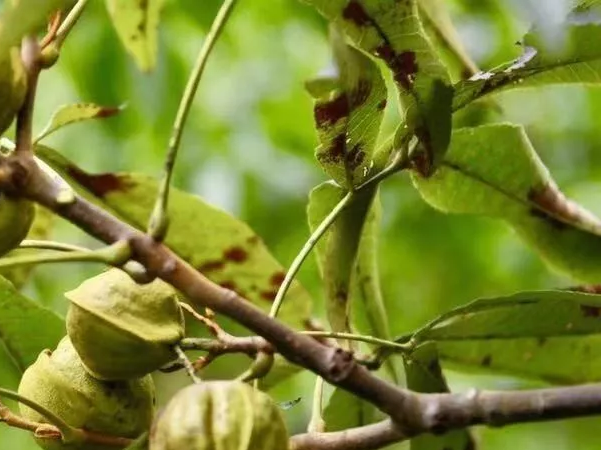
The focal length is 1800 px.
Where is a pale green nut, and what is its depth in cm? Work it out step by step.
Position in the image: (220, 446)
Opposite edges: (149, 445), (288, 446)
Span in the image = sqrt((288 - 149)^2 + (446 - 445)^2) = 139 px
Actual span: about 3.0 cm
Distance from the camera = focal length * actual span / span in the image = 1800 * 3.0 / 139 = 38.8 cm
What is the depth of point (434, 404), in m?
0.41
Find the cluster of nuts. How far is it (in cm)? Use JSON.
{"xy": [124, 399], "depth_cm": 44.6}
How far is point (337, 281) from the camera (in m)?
0.51
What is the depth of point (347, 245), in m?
0.50
